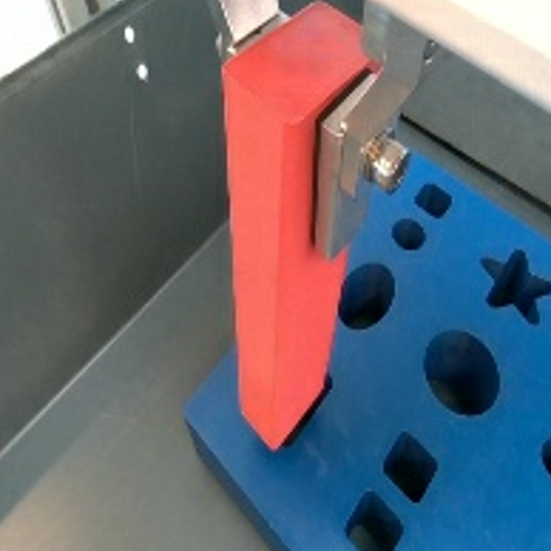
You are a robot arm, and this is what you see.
Weighing the point at (262, 512) against the point at (435, 265) for camera distance, the nearer is the point at (262, 512).
The point at (191, 214) is at a depth of 36 cm.
The distance separating the point at (435, 265) and the point at (359, 92) is roughly 20 cm.
The segment joining the point at (399, 379) and the point at (262, 512) has a length of 10 cm.
Straight-line distance, the point at (387, 399) to the point at (390, 143): 17 cm.
Relative to the point at (359, 92), the point at (399, 379) is further back by 14 cm.
